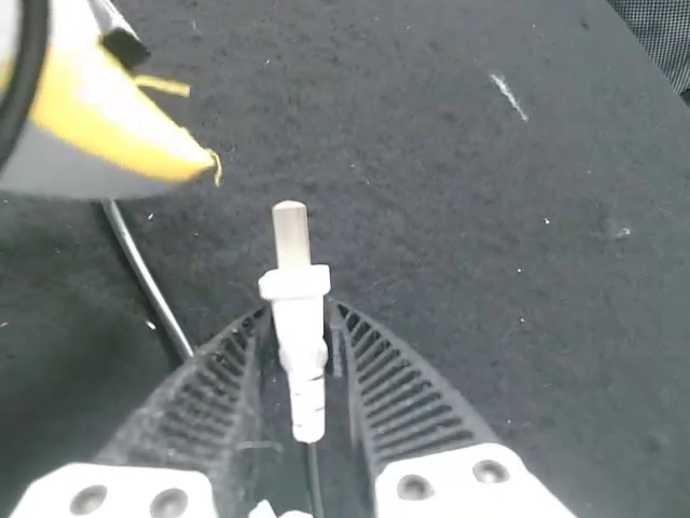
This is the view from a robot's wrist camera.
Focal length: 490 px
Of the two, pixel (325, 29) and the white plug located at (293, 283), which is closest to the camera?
The white plug located at (293, 283).
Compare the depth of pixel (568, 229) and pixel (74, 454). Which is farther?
Pixel (568, 229).
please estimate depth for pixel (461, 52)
~0.283 m.
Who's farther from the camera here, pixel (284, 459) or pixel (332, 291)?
Pixel (332, 291).
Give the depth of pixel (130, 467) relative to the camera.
~0.076 m.
